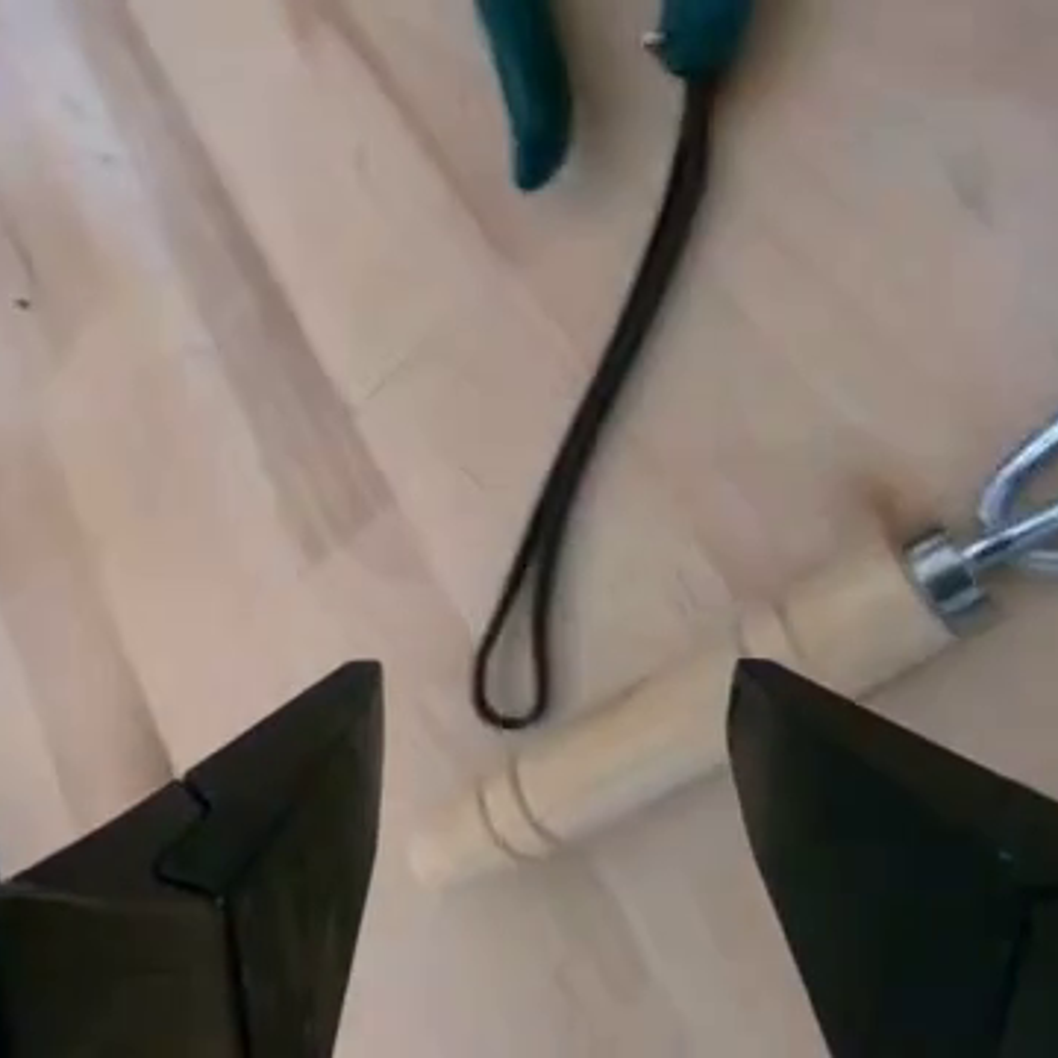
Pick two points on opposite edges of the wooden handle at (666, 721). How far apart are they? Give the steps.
True size: about 1.6 cm
Opposite edges: (645, 682), (697, 778)
Size in pixels = sqrt((697 - 645)^2 + (778 - 682)^2) = 109 px
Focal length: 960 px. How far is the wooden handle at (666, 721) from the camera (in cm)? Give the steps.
Depth = focal length * true size / size in pixels = 960 * 1.6 / 109 = 14.1 cm
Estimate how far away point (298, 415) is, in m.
0.21
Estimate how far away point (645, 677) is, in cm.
15.9
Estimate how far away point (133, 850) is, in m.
0.06
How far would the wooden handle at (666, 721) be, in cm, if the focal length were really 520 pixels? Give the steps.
Depth = focal length * true size / size in pixels = 520 * 1.6 / 109 = 7.6 cm
